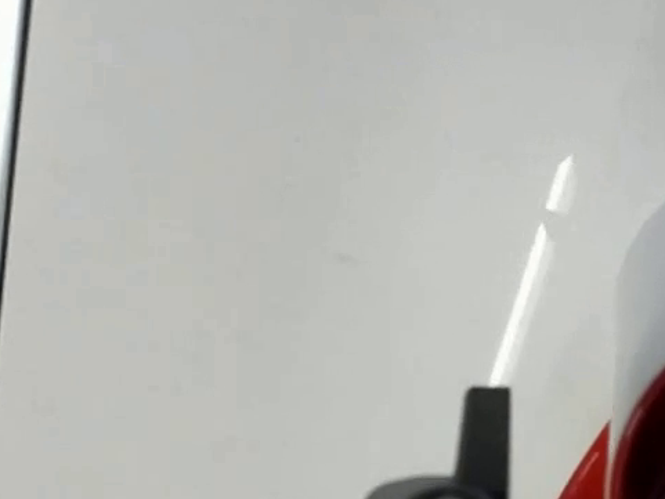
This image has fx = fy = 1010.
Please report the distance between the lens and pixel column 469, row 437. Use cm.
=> That's 14.1 centimeters.
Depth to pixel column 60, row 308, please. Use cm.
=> Roughly 33.3 centimeters.
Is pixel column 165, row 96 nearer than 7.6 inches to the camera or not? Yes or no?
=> No.
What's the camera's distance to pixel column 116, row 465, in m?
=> 0.347 meters, roughly.
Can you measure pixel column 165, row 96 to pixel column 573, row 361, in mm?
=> Looks like 140 millimeters.
